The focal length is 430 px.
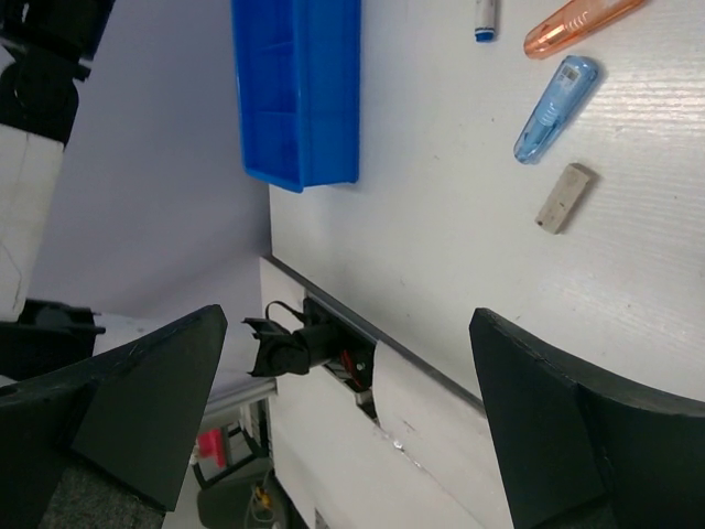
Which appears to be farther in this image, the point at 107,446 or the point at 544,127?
the point at 544,127

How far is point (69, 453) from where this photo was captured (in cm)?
7.4

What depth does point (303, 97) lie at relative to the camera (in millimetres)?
484

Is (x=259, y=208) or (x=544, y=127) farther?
(x=259, y=208)

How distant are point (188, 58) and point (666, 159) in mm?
705

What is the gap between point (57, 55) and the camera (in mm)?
379

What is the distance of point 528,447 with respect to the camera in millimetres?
97

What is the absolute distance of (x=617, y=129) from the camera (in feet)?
0.97

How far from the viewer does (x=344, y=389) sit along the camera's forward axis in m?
0.71

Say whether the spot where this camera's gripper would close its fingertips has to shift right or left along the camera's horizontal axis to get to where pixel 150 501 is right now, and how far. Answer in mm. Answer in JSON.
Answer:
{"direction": "left", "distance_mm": 44}

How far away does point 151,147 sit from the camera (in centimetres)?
71.8

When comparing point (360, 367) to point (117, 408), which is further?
point (360, 367)

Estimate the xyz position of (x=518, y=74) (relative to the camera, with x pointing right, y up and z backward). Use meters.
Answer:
(0.127, 0.152, -0.349)

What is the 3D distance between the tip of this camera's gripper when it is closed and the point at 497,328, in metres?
0.05

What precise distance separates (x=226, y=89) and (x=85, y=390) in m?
0.78

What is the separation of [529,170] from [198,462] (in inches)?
70.91

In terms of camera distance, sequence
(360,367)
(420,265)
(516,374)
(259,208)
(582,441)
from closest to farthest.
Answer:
(582,441), (516,374), (420,265), (360,367), (259,208)

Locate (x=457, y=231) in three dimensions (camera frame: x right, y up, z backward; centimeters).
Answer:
(9.7, 3.0, -43.8)

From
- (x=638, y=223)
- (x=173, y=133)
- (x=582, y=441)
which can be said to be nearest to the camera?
(x=582, y=441)

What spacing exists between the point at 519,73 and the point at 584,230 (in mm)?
137

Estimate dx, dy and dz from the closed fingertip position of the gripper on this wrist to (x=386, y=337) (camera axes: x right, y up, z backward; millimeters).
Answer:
(38, -83, -431)

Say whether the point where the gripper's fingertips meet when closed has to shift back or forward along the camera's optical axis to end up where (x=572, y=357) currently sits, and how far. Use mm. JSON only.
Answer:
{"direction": "back", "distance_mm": 52}

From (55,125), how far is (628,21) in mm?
464

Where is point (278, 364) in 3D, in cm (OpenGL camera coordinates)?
(-11.5, -14.0, -59.0)

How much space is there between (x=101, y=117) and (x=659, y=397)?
78.9 cm

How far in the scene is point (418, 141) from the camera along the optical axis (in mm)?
461

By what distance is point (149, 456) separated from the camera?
0.329 ft
